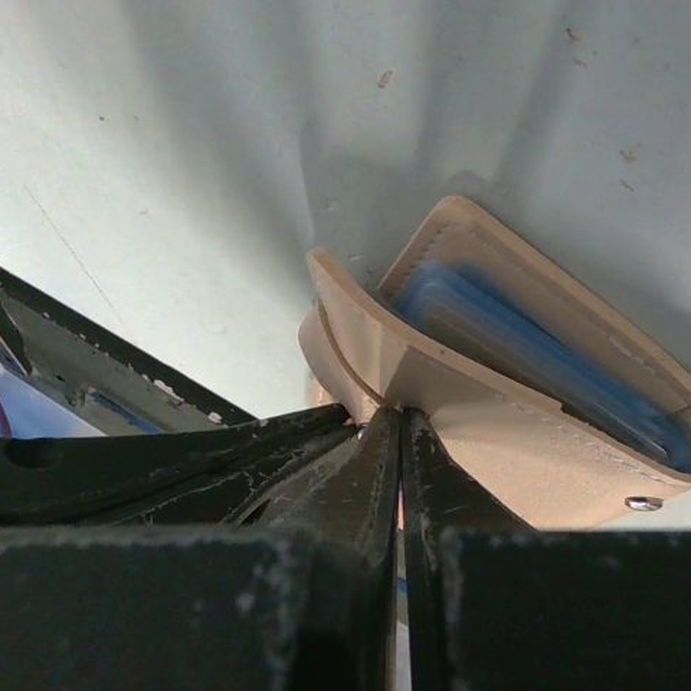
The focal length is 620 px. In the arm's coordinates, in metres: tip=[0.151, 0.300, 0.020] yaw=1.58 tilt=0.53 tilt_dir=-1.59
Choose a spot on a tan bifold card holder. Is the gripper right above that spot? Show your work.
Tan bifold card holder: pixel (553, 467)
Where the gripper would land: (425, 385)
Gap right in the picture ~ 0.037 m
Gap up in the picture ~ 0.014 m (as if seen from straight overhead; perspective puts the point's pixel below the landing spot)
Picture right, in the arm's axes = (cos(yaw), sin(yaw)) = (cos(1.58), sin(1.58)) = (-0.009, 1.000)
Picture up, in the arm's axes = (-sin(yaw), cos(yaw)) = (-1.000, -0.009)
Move = gap right * picture right + gap up * picture up = 0.037 * (-0.009, 1.000) + 0.014 * (-1.000, -0.009) = (-0.014, 0.037) m
New position = tip + move = (0.151, 0.300) + (-0.014, 0.037) = (0.137, 0.337) m
Distance to move = sqrt((-0.014)**2 + 0.037**2) = 0.040 m
Lined up (within 0.02 m)? 0.040 >= 0.02, so no
